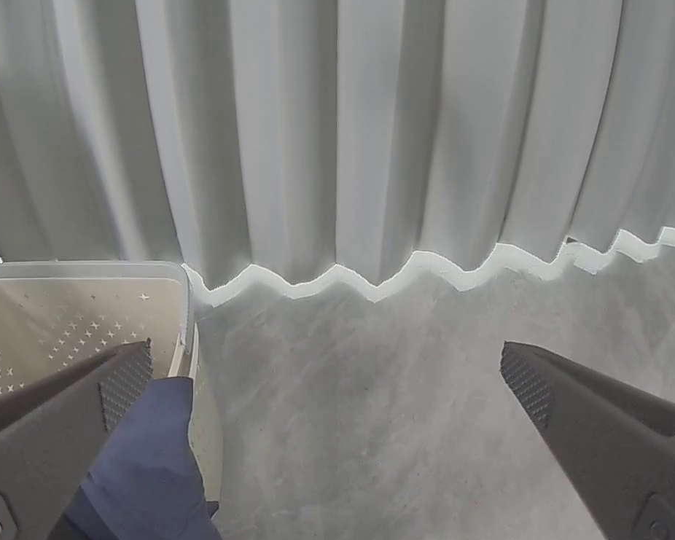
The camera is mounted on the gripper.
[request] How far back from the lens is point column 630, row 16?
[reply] 22.8 inches
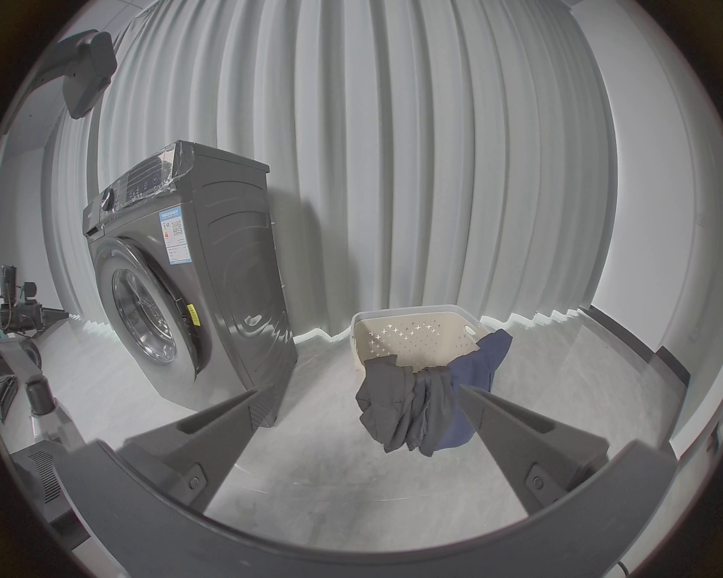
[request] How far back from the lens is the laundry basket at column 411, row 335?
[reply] 26.0 inches
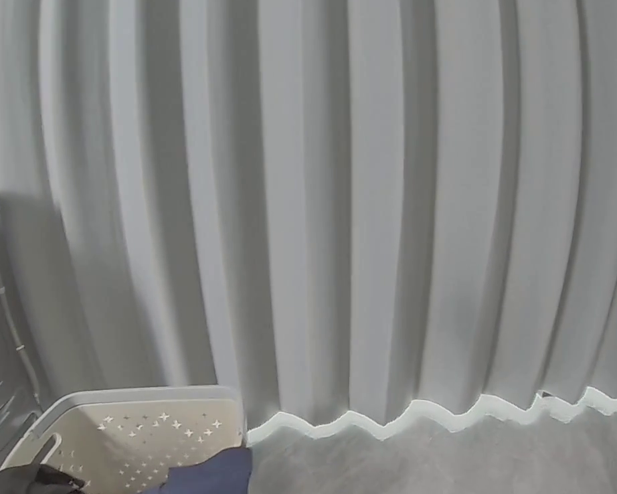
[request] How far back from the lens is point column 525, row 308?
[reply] 34.4 inches
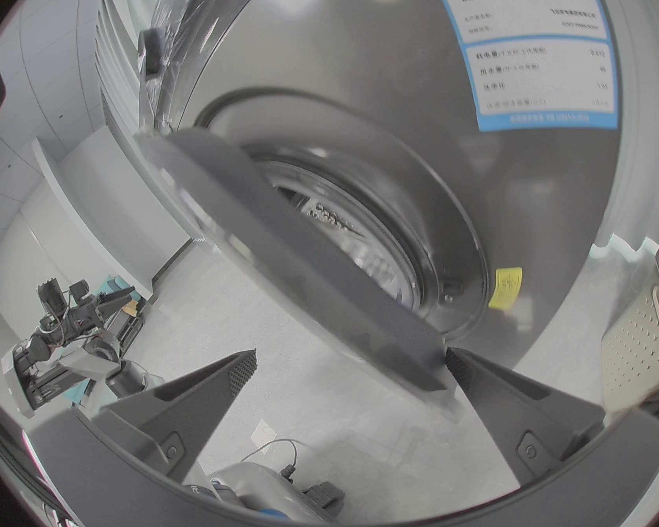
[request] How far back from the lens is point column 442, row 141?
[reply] 3.0 inches
